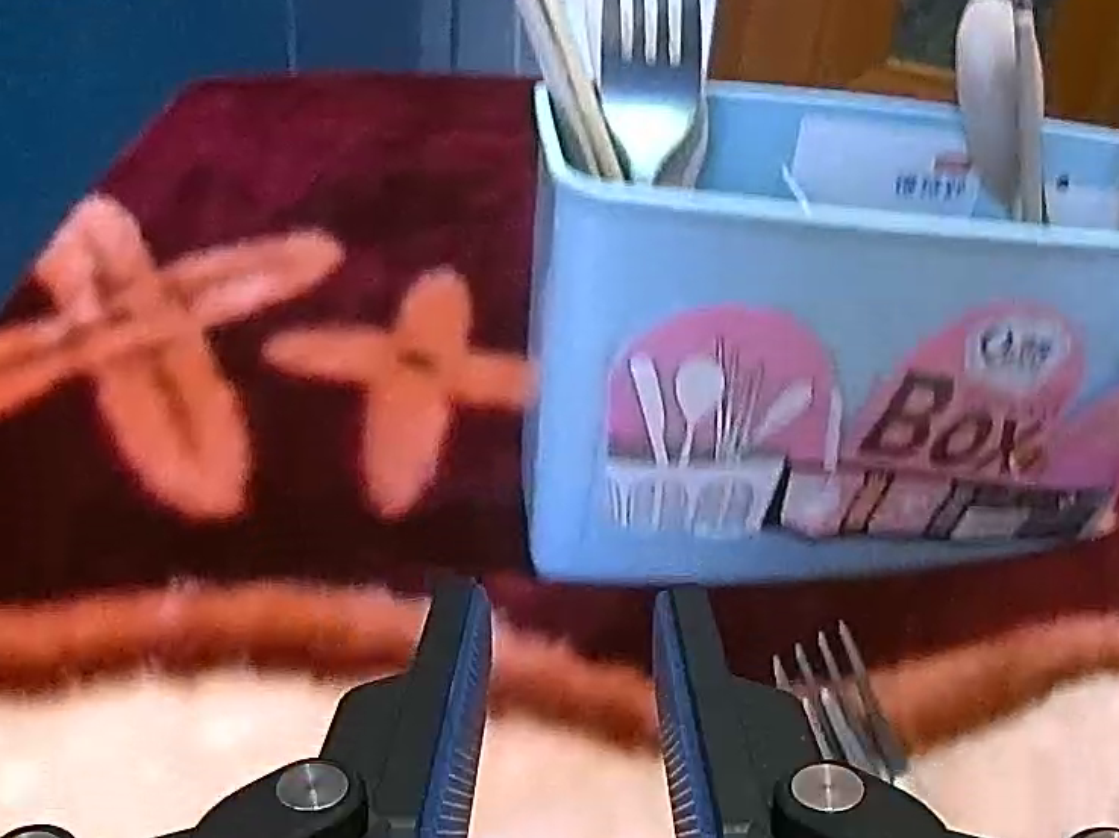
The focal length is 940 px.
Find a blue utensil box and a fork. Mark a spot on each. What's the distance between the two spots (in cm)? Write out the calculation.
Blue utensil box: pixel (899, 378), depth ≈ 20.2 cm
Fork: pixel (655, 64), depth ≈ 20.8 cm
Difference across the image ≈ 9.0 cm
Depth difference = 20.8 - 20.2 = 0.6 cm
Straight-line distance = √(difference across the image² + depth difference²) = √(9.0² + 0.6²) = 9.0 cm
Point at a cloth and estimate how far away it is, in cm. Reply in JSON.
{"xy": [241, 412], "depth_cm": 27.5}
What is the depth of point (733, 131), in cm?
22.9
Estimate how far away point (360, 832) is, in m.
0.074
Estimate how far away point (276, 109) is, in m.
0.440
